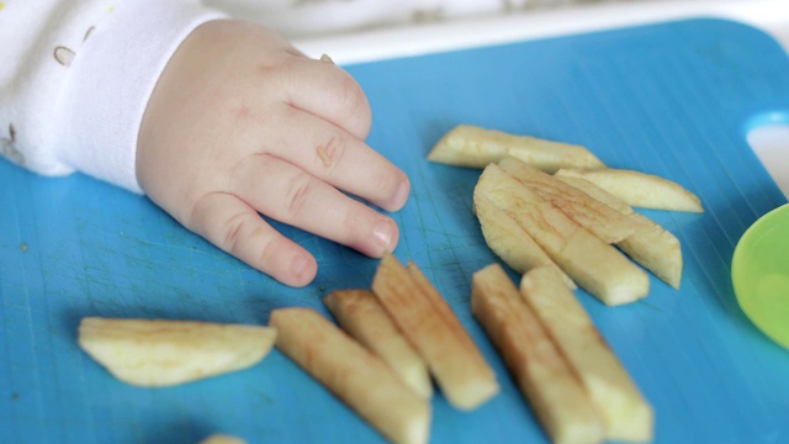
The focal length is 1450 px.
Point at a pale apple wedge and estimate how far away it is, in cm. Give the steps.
Position in the image: (171, 349)
Opposite edges: (80, 344), (270, 349)
Apparent size = sqrt((270 - 80)**2 + (349 - 344)**2) = 190 px
Actual size ~ 5.0 cm
Depth = focal length * actual size / apparent size = 1450 * 5.0 / 190 = 38.2 cm
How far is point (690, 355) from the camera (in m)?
0.402
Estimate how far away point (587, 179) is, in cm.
44.0
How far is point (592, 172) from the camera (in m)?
0.444
